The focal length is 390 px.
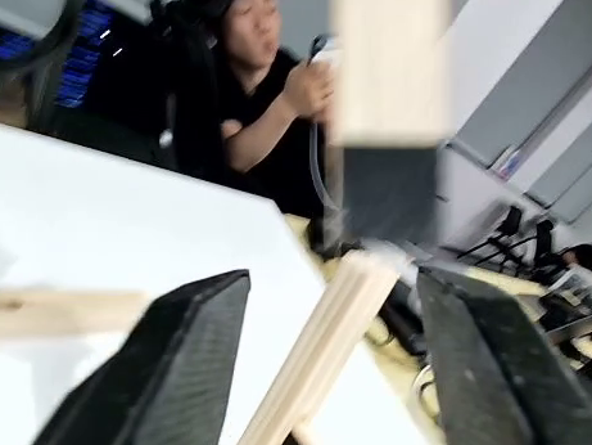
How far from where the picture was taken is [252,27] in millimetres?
932

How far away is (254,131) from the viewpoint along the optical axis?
3.037 feet

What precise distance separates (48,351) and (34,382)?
0.088ft

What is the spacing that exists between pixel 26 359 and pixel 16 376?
0.015 m

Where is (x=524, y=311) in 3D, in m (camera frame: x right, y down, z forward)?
(0.040, 0.016, 0.064)

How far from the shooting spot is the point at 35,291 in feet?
1.137

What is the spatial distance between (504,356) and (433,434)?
497mm

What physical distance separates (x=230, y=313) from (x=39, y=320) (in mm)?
307

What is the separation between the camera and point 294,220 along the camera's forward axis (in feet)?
2.632

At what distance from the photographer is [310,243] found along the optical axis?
0.737 meters

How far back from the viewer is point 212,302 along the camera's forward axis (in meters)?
0.077

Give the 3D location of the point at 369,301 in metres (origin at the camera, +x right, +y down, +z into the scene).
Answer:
(0.036, 0.039, 0.185)

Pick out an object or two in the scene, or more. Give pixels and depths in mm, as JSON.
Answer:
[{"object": "leg", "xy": [301, 405], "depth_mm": 188}]

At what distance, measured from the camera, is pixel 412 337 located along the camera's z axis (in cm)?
59.7

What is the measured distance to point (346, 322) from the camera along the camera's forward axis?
18.1 cm
